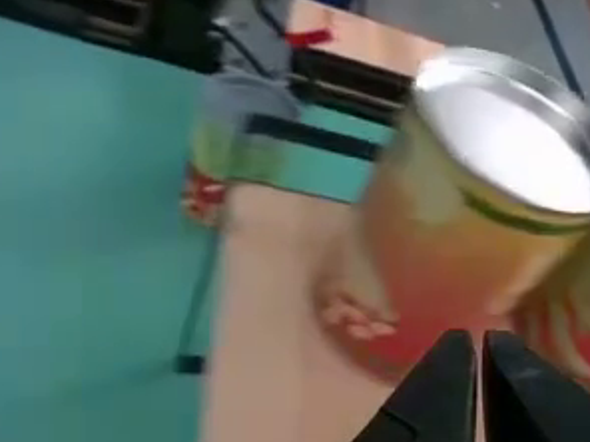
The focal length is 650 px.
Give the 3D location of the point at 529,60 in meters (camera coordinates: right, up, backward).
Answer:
(0.956, 0.664, -2.571)

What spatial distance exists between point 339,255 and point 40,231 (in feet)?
0.816

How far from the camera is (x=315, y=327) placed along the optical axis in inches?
9.24

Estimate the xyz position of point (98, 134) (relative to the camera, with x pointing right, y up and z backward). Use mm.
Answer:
(-127, 57, -473)

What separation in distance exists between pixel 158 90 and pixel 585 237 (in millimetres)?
371

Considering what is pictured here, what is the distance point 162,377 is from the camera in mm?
366

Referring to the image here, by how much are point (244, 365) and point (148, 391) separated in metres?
0.160

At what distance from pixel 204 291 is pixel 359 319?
0.690 ft

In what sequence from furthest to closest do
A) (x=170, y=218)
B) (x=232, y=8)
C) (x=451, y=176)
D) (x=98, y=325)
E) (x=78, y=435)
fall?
1. (x=232, y=8)
2. (x=170, y=218)
3. (x=98, y=325)
4. (x=78, y=435)
5. (x=451, y=176)

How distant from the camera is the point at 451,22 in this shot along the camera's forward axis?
8.493 feet

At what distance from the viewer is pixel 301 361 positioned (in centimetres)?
22.4

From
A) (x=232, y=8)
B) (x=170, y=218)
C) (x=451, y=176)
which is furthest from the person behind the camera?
(x=232, y=8)

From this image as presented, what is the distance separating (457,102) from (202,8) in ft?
1.203

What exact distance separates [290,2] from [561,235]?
52.4cm

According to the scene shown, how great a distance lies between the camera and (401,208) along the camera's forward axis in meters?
0.182

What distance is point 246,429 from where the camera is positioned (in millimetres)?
203

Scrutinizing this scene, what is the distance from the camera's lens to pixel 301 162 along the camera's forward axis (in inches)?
19.74

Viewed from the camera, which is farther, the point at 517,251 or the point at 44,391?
the point at 44,391

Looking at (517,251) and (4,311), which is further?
(4,311)

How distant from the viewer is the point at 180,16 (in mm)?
508

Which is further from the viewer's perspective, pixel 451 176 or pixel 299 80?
pixel 299 80

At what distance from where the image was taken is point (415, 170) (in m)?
0.173

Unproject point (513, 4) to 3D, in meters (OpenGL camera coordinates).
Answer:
(0.990, 0.991, -2.878)
